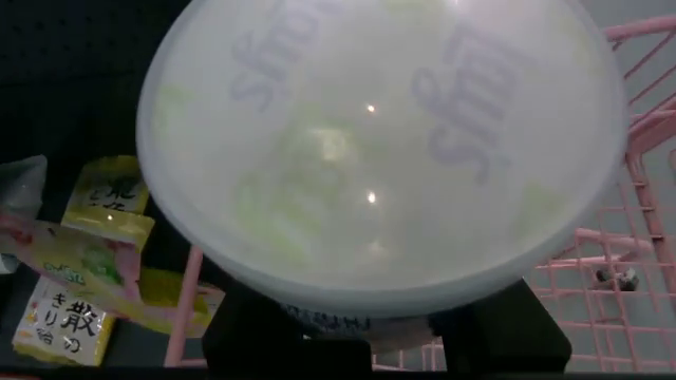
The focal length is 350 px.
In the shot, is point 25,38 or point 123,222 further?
point 123,222

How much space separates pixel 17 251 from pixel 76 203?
0.205 metres

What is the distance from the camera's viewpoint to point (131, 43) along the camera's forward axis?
1.017 ft

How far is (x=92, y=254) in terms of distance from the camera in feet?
0.797

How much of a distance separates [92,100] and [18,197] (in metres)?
0.233

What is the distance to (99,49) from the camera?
318mm

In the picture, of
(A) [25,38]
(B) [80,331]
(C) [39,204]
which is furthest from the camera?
(C) [39,204]

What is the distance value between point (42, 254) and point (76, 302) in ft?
0.556

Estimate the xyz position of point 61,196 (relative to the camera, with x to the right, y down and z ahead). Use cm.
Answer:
(-40.9, 0.6, 51.2)

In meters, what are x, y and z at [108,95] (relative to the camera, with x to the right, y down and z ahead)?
(-0.251, -0.106, 0.378)

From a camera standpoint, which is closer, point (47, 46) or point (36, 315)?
point (47, 46)

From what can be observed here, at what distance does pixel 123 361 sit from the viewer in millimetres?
397

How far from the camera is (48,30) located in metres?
0.305

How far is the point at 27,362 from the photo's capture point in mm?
422

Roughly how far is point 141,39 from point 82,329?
332 millimetres

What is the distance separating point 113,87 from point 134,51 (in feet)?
0.234

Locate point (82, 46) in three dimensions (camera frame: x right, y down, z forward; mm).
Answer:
(-235, -135, 318)

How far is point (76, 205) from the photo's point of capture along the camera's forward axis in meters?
0.472

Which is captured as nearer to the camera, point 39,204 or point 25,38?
point 25,38

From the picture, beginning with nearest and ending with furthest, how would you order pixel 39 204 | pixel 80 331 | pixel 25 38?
pixel 25 38
pixel 80 331
pixel 39 204

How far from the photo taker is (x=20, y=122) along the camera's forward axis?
1.423ft

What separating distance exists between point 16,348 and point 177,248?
21.8 centimetres

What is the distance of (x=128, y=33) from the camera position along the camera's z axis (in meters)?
0.300
